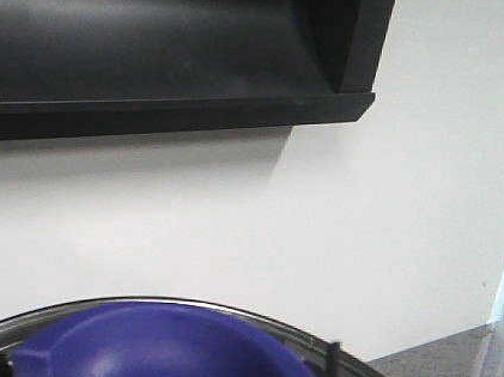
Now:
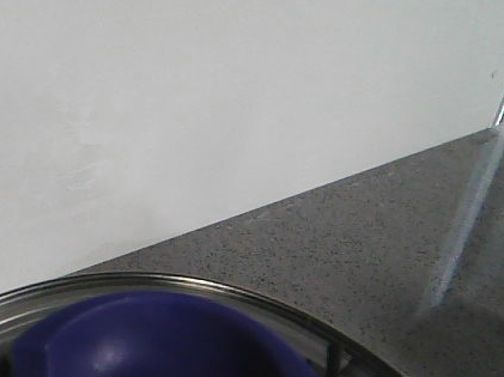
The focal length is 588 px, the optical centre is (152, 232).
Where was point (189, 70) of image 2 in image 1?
[247, 288]
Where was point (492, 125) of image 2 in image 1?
[488, 322]
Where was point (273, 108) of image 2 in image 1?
[307, 312]
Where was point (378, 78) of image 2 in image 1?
[388, 289]
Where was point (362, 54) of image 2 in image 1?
[373, 274]
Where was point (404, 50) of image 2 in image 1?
[406, 270]
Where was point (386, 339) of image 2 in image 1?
out of view
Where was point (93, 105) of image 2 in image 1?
hidden
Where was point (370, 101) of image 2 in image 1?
[382, 305]
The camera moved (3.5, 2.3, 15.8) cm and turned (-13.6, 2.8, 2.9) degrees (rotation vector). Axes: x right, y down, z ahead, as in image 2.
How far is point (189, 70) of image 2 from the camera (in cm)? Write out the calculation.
Same point in image 1: (247, 288)
Lens distortion: small
With the camera's turn undone = (247, 288) rotated by (13.6, -2.8, -2.9) degrees = (217, 144)
Shift in y = 144 - 70 = 74 px
Pixels from centre = 144 - 232 = -88 px
Depth = (focal length * move down - pixels from centre * move ahead) / shift = (588 * 2.3 - (-88) * 15.8) / 74 = (1352.4 - (-1390.4)) / 74 = 2742.8 / 74 = 37.1 cm
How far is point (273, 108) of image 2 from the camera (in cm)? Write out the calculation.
Same point in image 1: (307, 312)
Lens distortion: small
With the camera's turn undone = (307, 312) rotated by (13.6, -2.8, -2.9) degrees = (276, 165)
Shift in y = 165 - 108 = 57 px
Pixels from centre = 165 - 232 = -67 px
Depth = (focal length * move down - pixels from centre * move ahead) / shift = (588 * 2.3 - (-67) * 15.8) / 57 = (1352.4 - (-1058.6)) / 57 = 2411 / 57 = 42.3 cm
